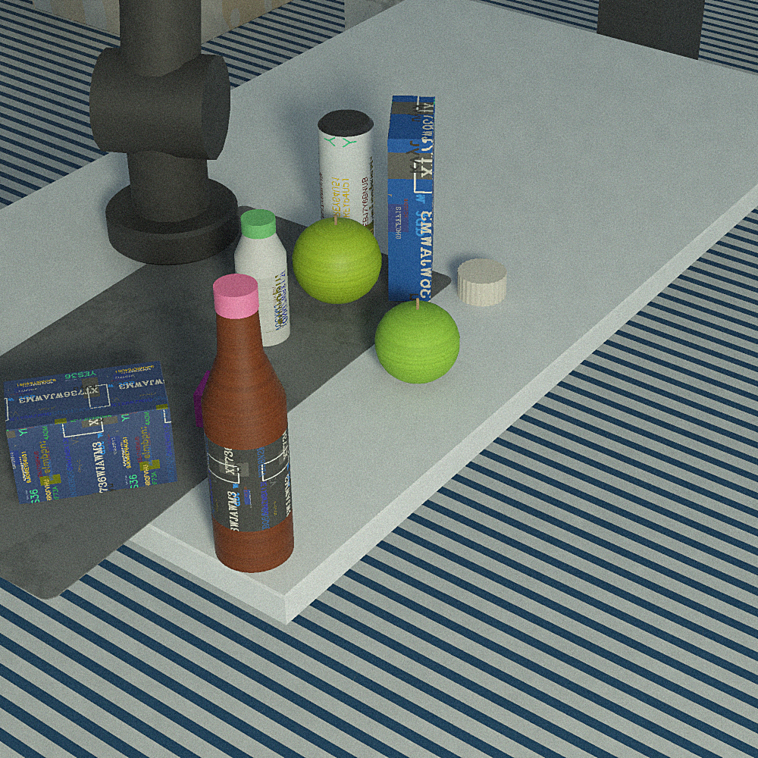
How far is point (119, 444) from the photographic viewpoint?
1195 mm

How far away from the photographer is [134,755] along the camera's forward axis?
1801 millimetres

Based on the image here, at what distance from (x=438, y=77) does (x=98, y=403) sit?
2.693 ft

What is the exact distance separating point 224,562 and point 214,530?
0.03m

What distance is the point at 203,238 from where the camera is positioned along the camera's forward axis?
1493mm

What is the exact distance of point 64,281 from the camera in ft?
4.86

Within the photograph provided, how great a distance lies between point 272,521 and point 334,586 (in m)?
0.93

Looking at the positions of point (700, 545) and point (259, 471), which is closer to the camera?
point (259, 471)

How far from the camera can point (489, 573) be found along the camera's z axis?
2.05 metres

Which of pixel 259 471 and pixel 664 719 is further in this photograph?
pixel 664 719

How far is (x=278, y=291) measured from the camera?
1359 millimetres

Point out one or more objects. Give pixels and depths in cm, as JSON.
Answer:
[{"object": "cap", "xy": [481, 282], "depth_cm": 142.7}]

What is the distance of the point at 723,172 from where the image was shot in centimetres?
165.2

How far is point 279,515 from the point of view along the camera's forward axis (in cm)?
112.2

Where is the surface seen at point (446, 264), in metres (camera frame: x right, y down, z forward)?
(0.066, -0.112, 1.502)

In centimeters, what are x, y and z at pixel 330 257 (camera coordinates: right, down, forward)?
(-4.4, -11.0, 139.2)

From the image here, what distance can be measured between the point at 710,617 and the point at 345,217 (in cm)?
81.5

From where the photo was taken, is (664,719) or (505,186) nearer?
(505,186)
